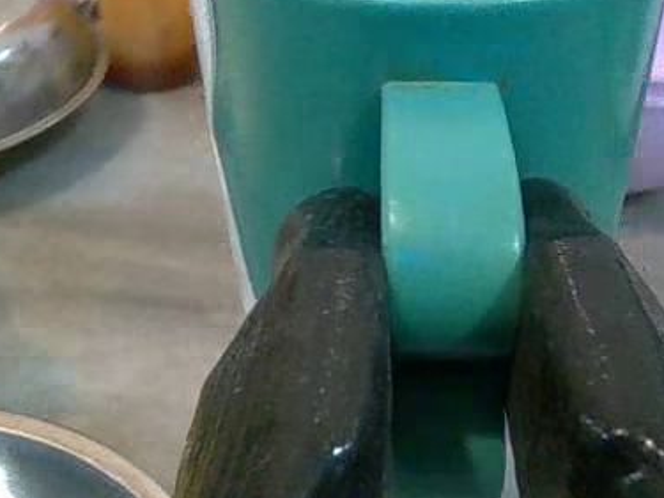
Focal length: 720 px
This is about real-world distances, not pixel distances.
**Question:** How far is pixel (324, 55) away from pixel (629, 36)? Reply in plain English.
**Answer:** From pixel (324, 55) to pixel (629, 36) it is 0.046 metres.

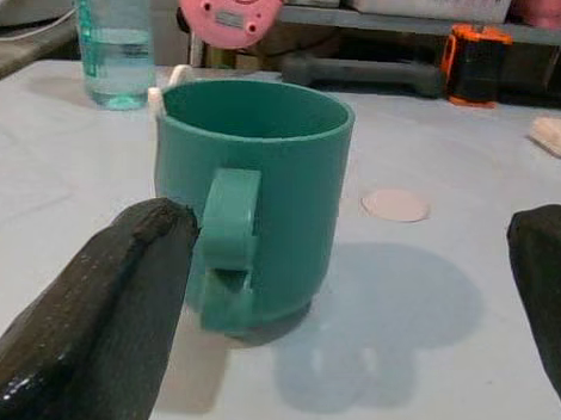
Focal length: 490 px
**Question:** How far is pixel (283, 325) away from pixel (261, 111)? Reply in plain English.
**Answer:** From pixel (283, 325) to pixel (261, 111) it is 0.099 metres.

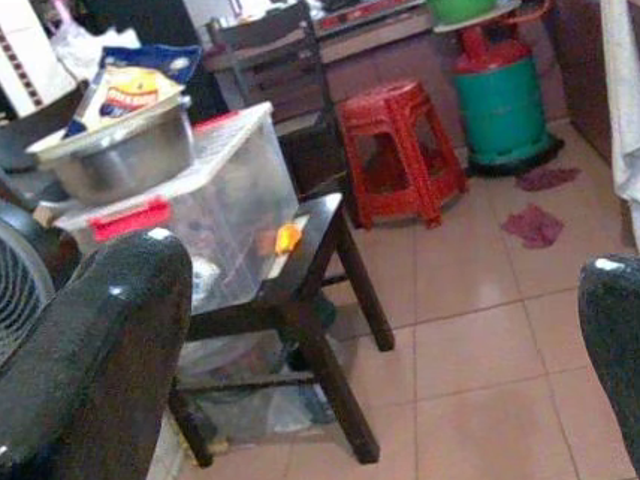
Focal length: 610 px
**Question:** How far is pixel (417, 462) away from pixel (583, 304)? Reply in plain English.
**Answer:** From pixel (417, 462) to pixel (583, 304) it is 1.085 metres.

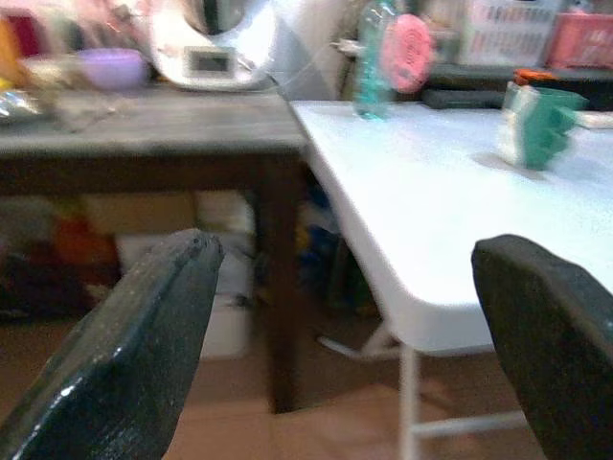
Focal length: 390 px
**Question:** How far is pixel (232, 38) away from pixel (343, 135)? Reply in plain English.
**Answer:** From pixel (232, 38) to pixel (343, 135) it is 0.483 metres.

